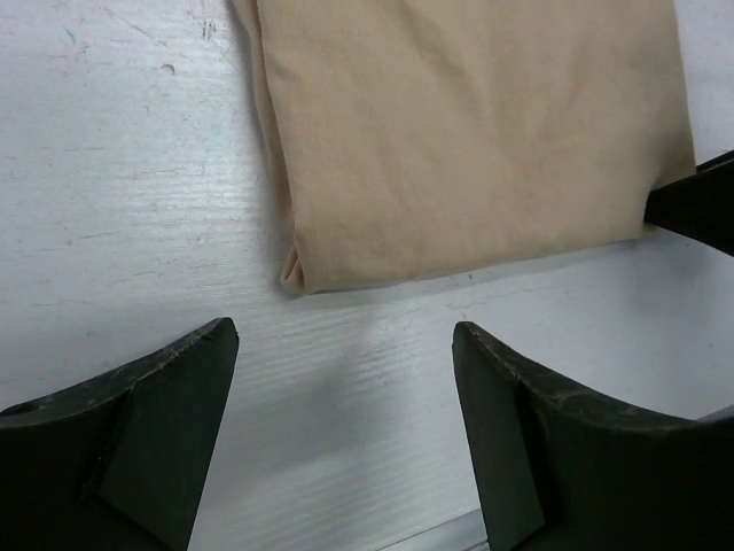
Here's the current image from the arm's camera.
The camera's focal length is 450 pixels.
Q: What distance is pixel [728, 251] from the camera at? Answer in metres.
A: 0.199 m
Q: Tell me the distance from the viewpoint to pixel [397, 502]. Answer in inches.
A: 7.2 in
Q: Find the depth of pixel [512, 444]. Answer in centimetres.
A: 9.2 cm
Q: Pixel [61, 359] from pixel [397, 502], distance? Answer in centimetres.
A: 13.4 cm
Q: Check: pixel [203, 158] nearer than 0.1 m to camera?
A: No
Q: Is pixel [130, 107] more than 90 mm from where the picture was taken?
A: Yes
